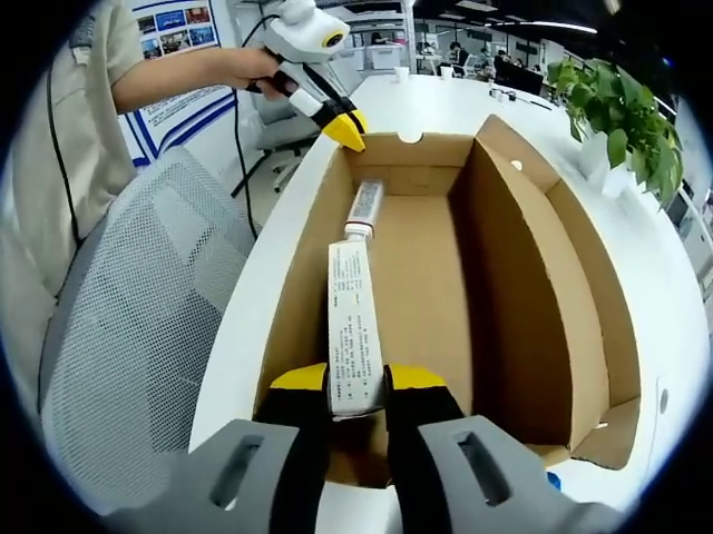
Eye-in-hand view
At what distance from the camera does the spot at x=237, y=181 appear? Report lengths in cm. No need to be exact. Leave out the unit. 177
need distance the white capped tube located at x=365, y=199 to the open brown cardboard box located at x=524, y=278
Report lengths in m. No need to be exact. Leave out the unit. 0.18
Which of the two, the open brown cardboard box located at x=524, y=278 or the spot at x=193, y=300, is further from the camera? spot at x=193, y=300
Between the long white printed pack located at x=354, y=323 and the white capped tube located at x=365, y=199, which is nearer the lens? long white printed pack
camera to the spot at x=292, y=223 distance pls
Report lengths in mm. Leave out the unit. 289
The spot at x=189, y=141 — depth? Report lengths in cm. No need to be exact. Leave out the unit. 114
